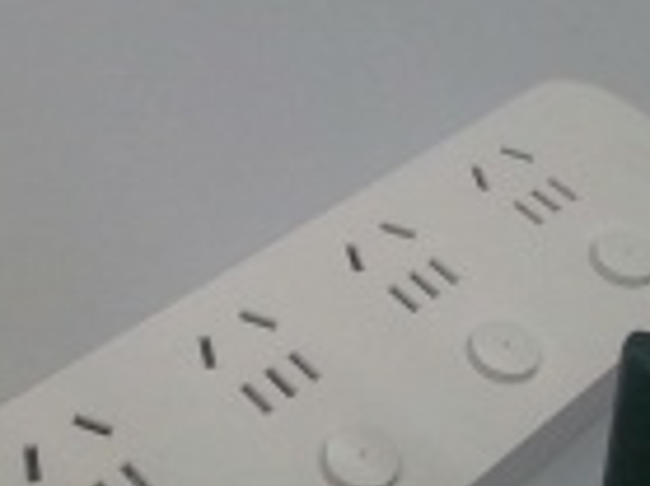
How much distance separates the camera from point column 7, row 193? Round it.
0.26 m
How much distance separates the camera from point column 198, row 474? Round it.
0.18 m
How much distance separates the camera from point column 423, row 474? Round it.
0.19 m
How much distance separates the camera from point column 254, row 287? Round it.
0.21 m
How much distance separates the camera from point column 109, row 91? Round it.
0.29 m
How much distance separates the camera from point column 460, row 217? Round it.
0.24 m
